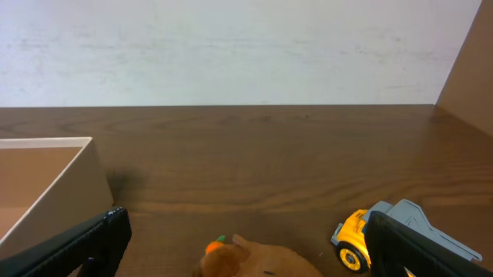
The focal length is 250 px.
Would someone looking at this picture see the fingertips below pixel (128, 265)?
no
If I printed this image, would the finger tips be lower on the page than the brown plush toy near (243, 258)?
no
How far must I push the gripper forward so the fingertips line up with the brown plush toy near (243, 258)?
7 centimetres
